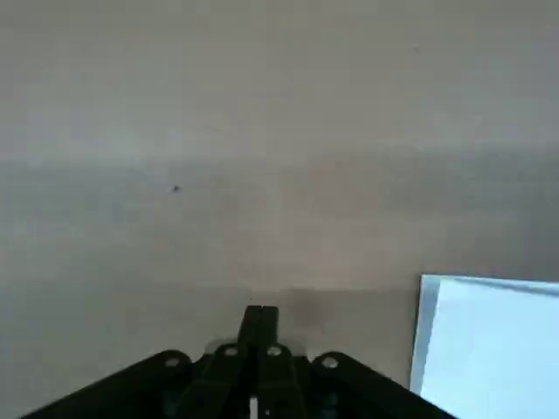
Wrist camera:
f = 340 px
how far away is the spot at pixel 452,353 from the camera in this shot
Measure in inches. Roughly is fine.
In camera coordinates, the spot at pixel 452,353 has a depth of 7 in.
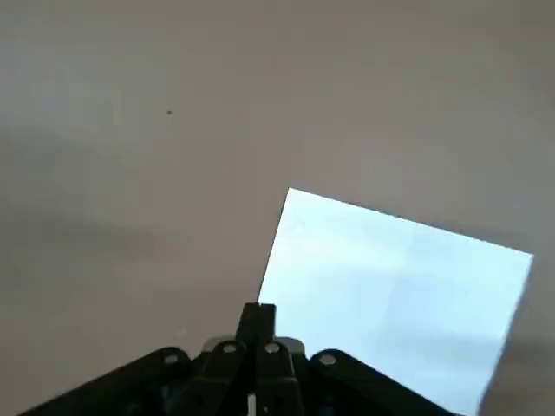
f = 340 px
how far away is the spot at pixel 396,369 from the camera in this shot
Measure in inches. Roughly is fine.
In camera coordinates, the spot at pixel 396,369 has a depth of 15 in.
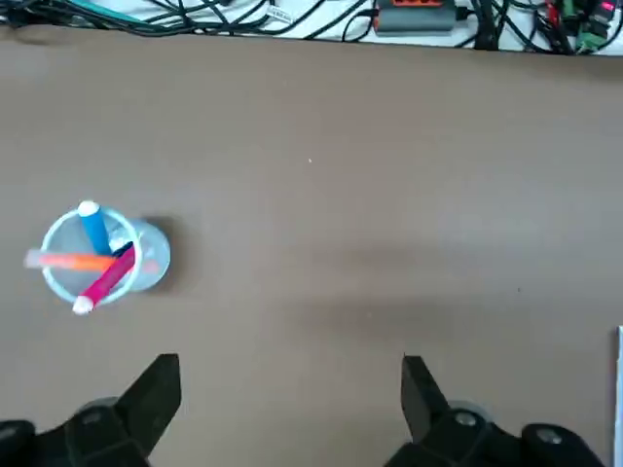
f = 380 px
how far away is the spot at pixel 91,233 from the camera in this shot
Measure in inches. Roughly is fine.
In camera coordinates, the spot at pixel 91,233 has a depth of 14 in.
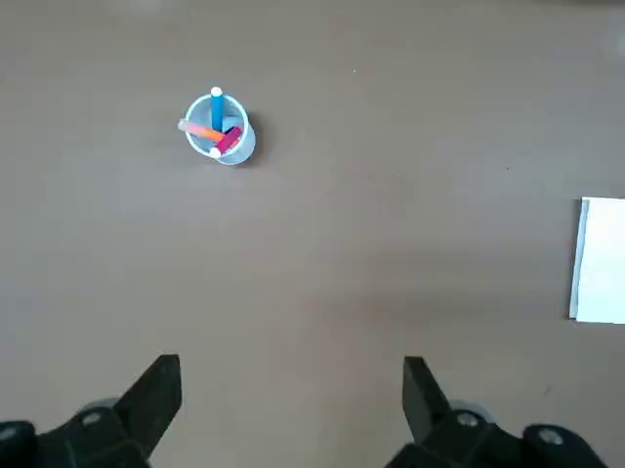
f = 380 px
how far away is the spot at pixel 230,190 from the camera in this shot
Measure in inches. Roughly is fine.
In camera coordinates, the spot at pixel 230,190 has a depth of 25 in.
